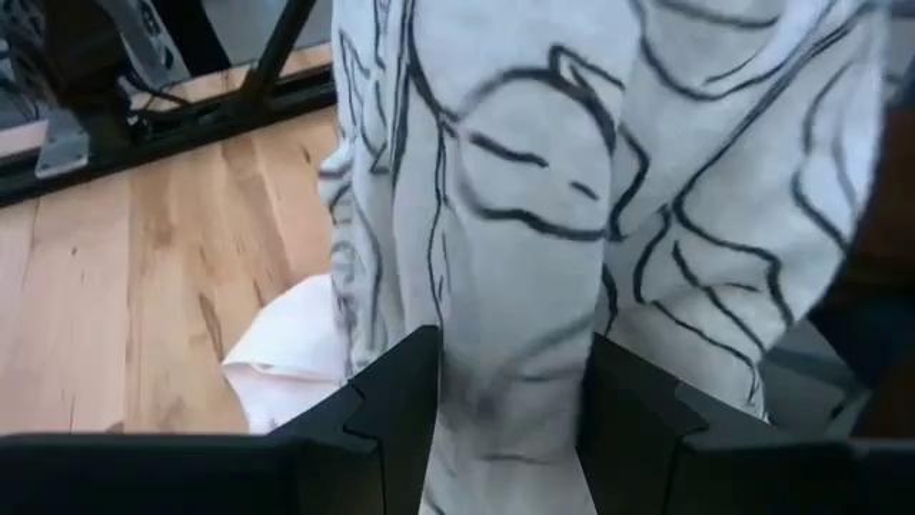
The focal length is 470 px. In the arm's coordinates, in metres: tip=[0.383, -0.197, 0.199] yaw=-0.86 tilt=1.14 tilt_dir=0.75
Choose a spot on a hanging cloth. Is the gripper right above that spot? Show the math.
Hanging cloth: pixel (543, 172)
Going straight down, the gripper lands at: (504, 342)
Gap right in the image ≈ 0.007 m
Gap up in the image ≈ -0.001 m
Image right, in the arm's axes = (cos(yaw), sin(yaw)) = (cos(-0.86), sin(-0.86)) = (0.652, -0.758)
Image up, in the arm's axes = (-sin(yaw), cos(yaw)) = (0.758, 0.652)
Move = gap right × image right + gap up × image up = 0.007 × (0.652, -0.758) + (-0.001) × (0.758, 0.652) = (0.004, -0.006) m
Goal = tip + move = (0.383, -0.197) + (0.004, -0.006) = (0.387, -0.203) m
Distance to move = √(0.004² + (-0.006)²) = 0.007 m
Lined up (within 0.02 m)? 0.007 < 0.02, so yes
